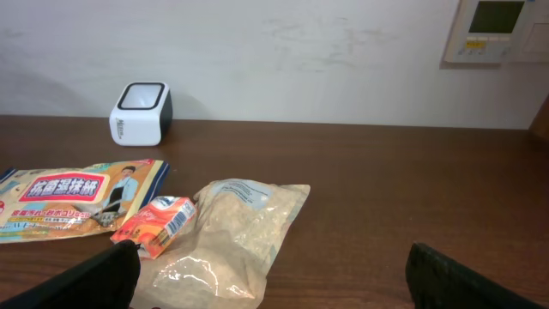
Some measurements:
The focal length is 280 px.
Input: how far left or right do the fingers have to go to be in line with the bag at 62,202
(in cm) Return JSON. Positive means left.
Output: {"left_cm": 25.0}
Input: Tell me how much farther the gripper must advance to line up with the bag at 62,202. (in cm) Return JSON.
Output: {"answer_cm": 19.9}
